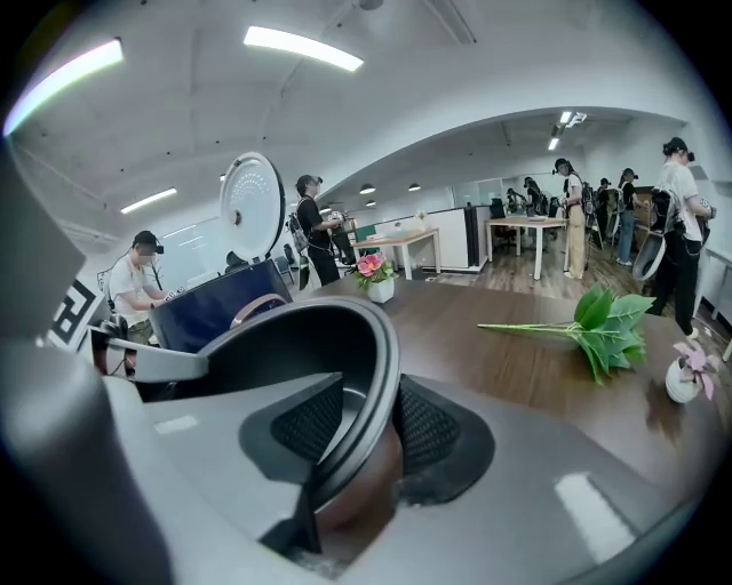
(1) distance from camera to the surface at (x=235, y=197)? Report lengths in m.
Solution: The surface at (x=235, y=197) is at a depth of 0.36 metres.
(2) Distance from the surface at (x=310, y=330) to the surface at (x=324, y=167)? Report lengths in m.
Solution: From the surface at (x=324, y=167) to the surface at (x=310, y=330) it is 4.68 metres.
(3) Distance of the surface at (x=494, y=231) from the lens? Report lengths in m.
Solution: The surface at (x=494, y=231) is at a depth of 3.04 metres.
